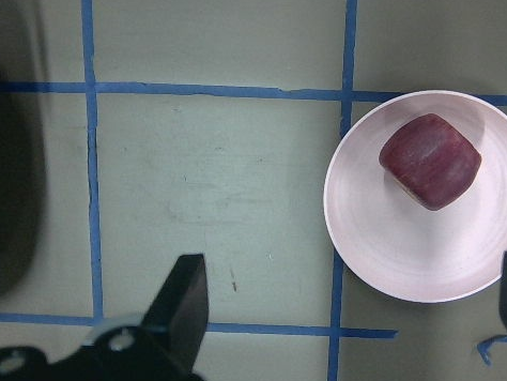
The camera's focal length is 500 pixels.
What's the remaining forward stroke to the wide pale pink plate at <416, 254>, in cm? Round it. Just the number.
31
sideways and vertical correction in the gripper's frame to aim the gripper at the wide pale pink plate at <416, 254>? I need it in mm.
right by 79 and down by 133
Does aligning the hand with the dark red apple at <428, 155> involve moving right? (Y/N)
Y
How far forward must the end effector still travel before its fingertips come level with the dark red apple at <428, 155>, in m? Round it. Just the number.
0.25
